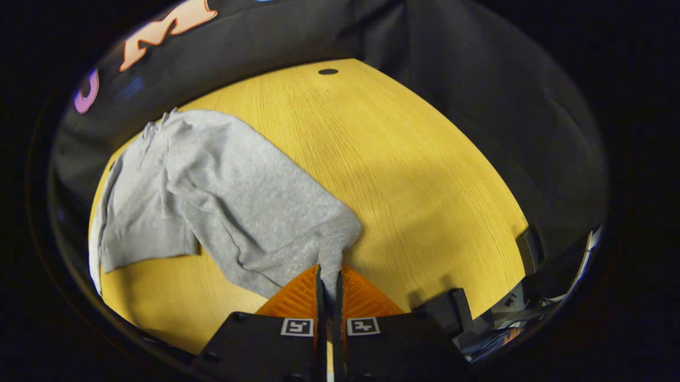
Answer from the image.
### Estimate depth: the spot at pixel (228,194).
Estimated at 0.197 meters.

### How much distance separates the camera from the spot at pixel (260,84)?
0.393 meters.

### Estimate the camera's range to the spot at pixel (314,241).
Looks like 0.156 meters.

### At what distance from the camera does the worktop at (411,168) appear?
About 0.224 meters.

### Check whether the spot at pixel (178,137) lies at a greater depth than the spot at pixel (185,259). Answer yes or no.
Yes

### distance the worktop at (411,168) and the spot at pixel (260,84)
approx 0.457 meters

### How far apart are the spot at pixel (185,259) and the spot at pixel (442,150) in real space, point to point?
Looks like 0.397 meters.

